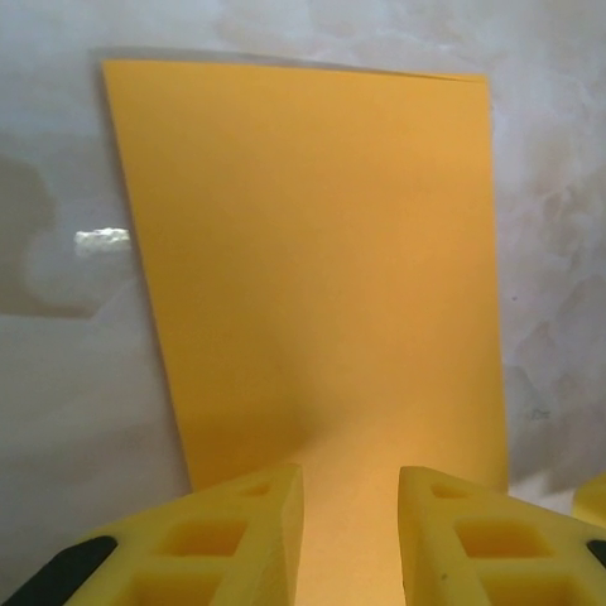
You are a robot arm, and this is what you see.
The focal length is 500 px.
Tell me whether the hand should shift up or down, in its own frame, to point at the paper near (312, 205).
up
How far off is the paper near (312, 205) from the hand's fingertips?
about 57 millimetres
